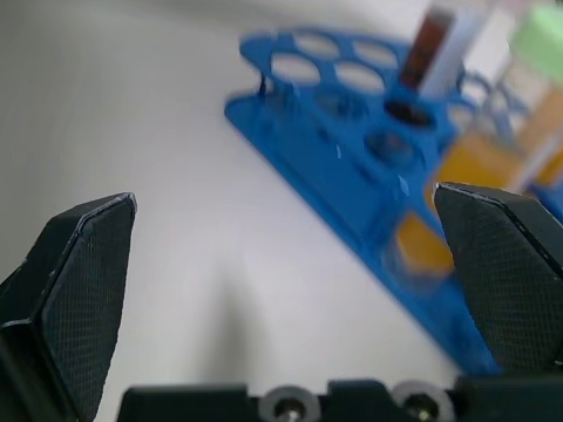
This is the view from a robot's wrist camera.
sensor-to-spot at pixel (243, 92) distance: 280 mm
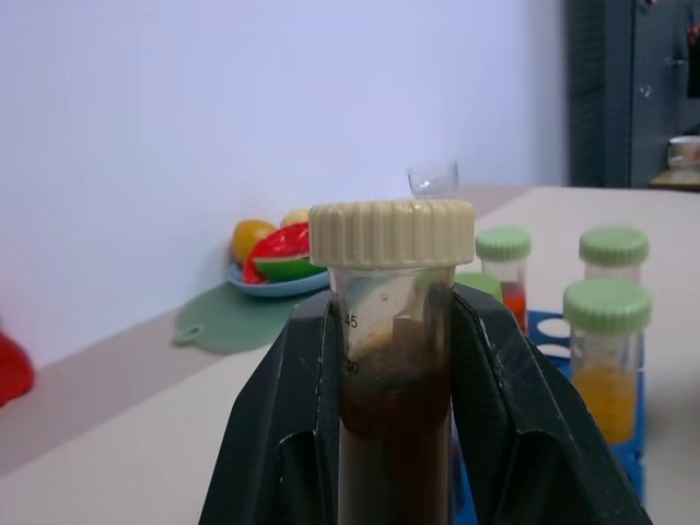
sensor-to-spot at pixel (273, 252) distance: 559 mm
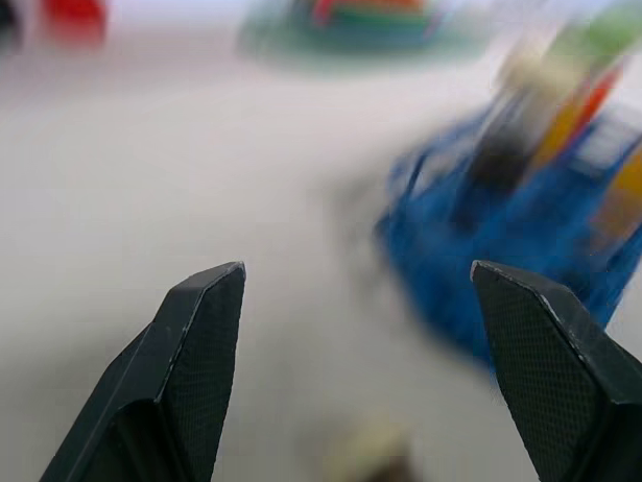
sensor-to-spot at pixel (165, 363) distance: 62 mm
